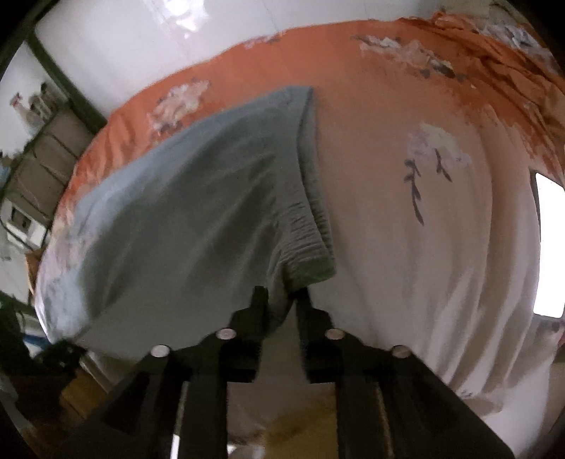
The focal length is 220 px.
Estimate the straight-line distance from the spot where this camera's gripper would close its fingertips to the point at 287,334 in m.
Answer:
0.045

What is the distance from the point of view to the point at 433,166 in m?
0.155

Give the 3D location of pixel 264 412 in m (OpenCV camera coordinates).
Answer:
(-0.015, 0.141, 0.134)

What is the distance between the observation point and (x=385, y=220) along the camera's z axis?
0.157m

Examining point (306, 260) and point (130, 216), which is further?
point (130, 216)

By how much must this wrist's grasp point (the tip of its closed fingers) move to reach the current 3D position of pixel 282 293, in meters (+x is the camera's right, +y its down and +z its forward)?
(-0.002, -0.006, -0.011)

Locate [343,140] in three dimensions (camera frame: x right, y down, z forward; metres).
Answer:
(0.059, -0.097, 0.196)

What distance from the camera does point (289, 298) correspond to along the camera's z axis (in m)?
0.119

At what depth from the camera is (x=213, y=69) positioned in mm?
454

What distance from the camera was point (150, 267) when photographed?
7.68 inches

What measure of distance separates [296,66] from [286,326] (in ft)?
1.347

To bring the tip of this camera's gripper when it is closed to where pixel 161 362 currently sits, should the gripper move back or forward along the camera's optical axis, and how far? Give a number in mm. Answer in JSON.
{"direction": "back", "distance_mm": 70}

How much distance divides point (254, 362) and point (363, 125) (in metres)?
0.227

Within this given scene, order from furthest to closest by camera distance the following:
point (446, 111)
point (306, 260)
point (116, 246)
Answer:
1. point (116, 246)
2. point (446, 111)
3. point (306, 260)

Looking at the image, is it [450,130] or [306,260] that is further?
[450,130]

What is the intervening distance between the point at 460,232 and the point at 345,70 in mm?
293

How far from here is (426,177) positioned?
0.155m

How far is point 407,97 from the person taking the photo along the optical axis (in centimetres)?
19.8

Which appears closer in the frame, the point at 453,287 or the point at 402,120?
the point at 453,287

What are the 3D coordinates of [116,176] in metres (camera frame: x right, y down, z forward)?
(-0.354, -0.129, 0.349)

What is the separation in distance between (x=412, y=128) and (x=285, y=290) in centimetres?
20.3

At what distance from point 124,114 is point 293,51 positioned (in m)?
0.614

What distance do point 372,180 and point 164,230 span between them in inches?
8.17

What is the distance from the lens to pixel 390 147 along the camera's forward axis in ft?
0.576

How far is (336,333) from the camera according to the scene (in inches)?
3.12

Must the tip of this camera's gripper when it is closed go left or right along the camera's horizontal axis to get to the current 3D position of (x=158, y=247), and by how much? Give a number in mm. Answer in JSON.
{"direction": "left", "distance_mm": 130}

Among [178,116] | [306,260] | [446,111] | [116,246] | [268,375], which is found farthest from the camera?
[178,116]
